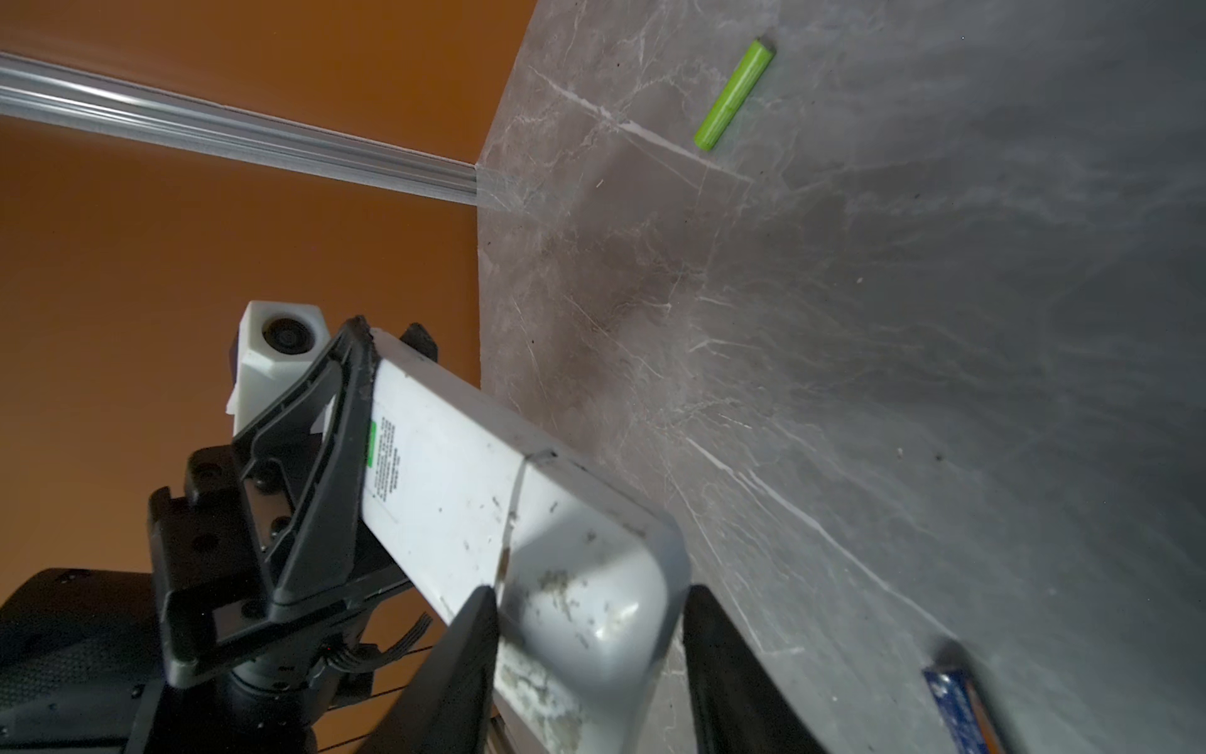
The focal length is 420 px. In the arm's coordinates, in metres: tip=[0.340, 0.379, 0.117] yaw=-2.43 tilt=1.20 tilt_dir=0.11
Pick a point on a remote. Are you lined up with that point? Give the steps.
Remote: at (457, 470)
Going straight down, the gripper lands at: (584, 606)
Error right in the picture ~ -0.021 m
Error up in the picture ~ 0.028 m
Picture right, in the arm's axes = (cos(yaw), sin(yaw)) = (cos(-2.43), sin(-2.43)) = (-0.757, -0.653)
Picture up, in the arm's axes = (-sin(yaw), cos(yaw)) = (0.653, -0.757)
Move = error right * picture right + error up * picture up = -0.021 * (-0.757, -0.653) + 0.028 * (0.653, -0.757) = (0.034, -0.007) m
New position = tip + move = (0.340, 0.379) + (0.034, -0.007) = (0.374, 0.372) m
Distance to move = sqrt(0.034**2 + (-0.007)**2) = 0.035 m
Lined up (within 0.02 m)? 0.035 >= 0.02, so no
